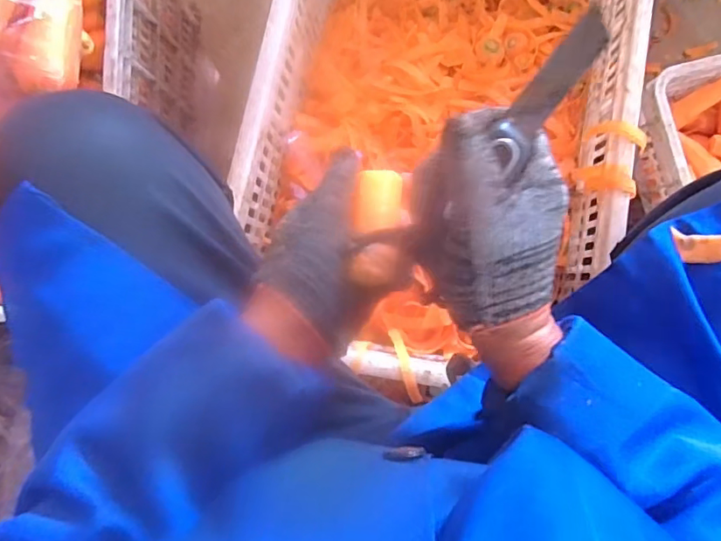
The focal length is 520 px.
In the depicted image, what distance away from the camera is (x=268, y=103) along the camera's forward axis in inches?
21.99

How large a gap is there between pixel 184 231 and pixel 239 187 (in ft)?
0.561

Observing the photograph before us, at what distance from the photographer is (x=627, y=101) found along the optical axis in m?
0.531

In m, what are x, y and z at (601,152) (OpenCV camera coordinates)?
(0.292, -0.143, 0.582)

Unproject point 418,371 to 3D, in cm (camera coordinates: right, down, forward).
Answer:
(6.1, 9.6, 53.0)

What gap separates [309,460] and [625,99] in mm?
497

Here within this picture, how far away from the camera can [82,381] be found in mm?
370

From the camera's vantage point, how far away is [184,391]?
304mm

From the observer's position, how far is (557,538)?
0.198 m

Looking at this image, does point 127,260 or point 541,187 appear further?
point 127,260

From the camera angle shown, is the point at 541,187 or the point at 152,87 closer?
the point at 541,187

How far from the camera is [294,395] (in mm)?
308

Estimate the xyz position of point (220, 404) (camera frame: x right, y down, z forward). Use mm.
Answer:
(-71, 67, 298)

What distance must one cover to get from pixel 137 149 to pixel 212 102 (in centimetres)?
50.3

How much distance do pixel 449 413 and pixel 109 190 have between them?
0.282m

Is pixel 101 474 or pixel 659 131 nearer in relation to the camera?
pixel 101 474

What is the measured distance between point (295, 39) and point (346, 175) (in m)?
0.339

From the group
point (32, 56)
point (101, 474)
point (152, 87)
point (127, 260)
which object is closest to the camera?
point (101, 474)

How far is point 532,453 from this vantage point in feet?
0.767

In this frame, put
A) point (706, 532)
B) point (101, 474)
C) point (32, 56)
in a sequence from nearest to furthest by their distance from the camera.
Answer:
point (706, 532), point (101, 474), point (32, 56)

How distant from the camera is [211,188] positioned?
42.5 centimetres

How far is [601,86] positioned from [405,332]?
0.393 m

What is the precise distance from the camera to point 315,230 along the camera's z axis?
13.04 inches
